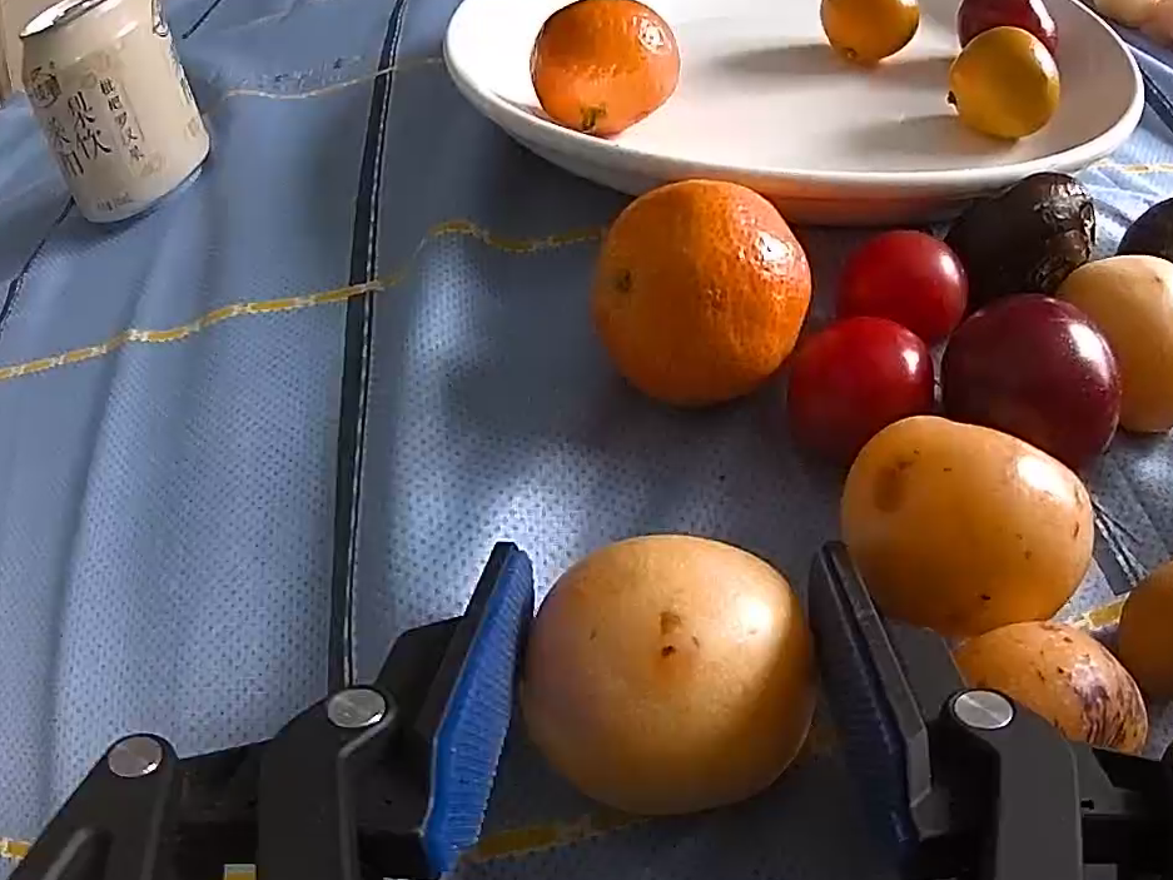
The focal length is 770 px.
Would tapping the white plate near <769, 112> from the left move it closer to the middle of the image? Format: JSON
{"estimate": "no"}
If the only one of the large orange near <700, 287> and the big yellow fruit near <671, 654> left unmoved is the one nearest the lens, is the large orange near <700, 287> left unmoved? Format: JSON
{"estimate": "no"}
